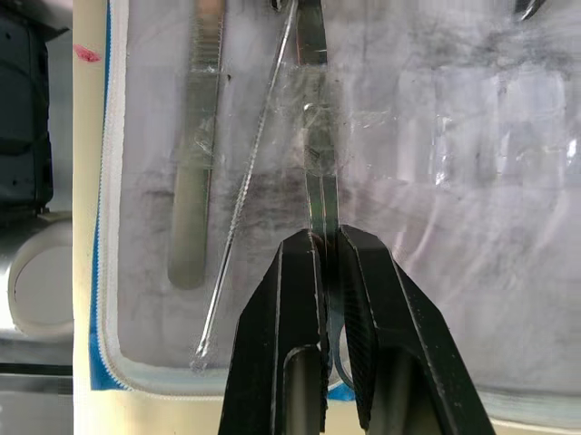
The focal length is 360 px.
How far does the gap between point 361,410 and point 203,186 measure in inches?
3.06

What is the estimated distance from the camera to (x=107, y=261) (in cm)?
11.7

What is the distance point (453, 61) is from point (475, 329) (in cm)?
8.4

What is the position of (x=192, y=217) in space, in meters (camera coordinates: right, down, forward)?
(-0.032, 0.001, 0.116)

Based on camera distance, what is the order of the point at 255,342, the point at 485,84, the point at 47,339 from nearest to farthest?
1. the point at 255,342
2. the point at 485,84
3. the point at 47,339

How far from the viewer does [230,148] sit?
11.4 centimetres

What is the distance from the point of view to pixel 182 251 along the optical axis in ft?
0.382

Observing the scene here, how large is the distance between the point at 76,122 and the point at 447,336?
0.129 meters

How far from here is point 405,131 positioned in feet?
0.363

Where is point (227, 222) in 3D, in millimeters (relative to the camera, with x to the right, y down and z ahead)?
(-20, 3, 115)

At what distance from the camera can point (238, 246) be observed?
0.115 m

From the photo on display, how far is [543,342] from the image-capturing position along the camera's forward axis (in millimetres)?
111

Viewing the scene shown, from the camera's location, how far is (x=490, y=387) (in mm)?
113

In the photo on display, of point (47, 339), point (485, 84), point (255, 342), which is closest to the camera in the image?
point (255, 342)

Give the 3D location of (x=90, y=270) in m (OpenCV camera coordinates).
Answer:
(-0.070, 0.020, 0.123)

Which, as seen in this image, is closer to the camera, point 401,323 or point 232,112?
point 401,323

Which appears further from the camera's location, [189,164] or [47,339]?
[47,339]

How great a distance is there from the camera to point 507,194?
11.0cm

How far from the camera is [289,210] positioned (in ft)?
0.371

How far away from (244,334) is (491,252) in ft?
0.280

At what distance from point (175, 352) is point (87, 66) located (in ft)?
0.334

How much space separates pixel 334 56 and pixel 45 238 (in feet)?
0.831

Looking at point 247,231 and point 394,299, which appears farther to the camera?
point 247,231
